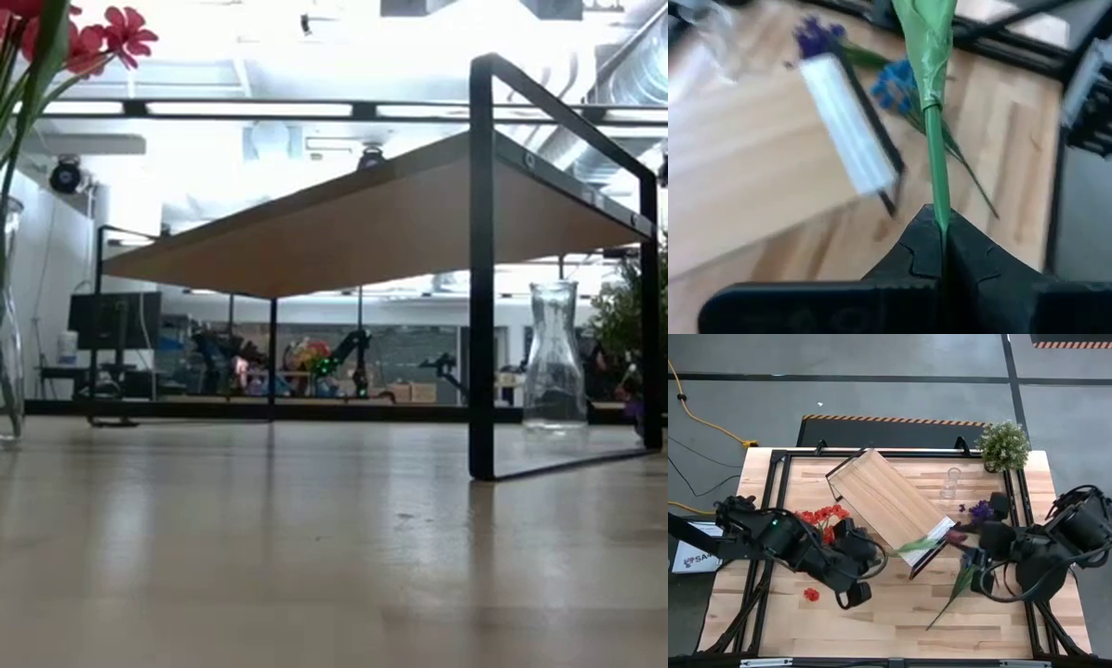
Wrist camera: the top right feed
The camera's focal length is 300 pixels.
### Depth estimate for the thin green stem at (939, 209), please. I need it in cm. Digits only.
9.3

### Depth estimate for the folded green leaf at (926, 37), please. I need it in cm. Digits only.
10.0

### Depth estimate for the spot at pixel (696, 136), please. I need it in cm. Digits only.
34.6

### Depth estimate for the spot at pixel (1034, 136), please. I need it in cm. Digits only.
53.3

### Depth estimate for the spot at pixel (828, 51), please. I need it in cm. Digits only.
56.0

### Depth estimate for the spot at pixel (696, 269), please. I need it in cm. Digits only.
29.2

